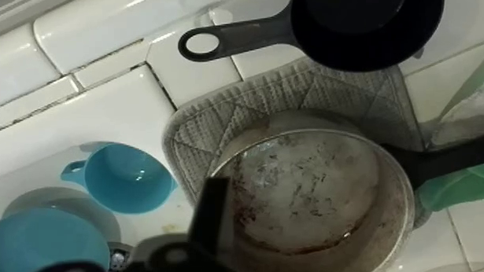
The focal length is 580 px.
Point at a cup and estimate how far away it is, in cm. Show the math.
Location: (129, 182)
Endpoints: (90, 155), (160, 204)
Size in pixels = sqrt((160 - 90)**2 + (204 - 155)**2) = 85 px
True size ~ 9.4 cm
Depth = focal length * true size / size in pixels = 580 * 9.4 / 85 = 64.1 cm
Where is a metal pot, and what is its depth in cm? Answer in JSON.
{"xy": [321, 207], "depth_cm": 49.1}
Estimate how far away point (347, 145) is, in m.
0.464
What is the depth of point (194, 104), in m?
0.441
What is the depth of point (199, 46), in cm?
42.7
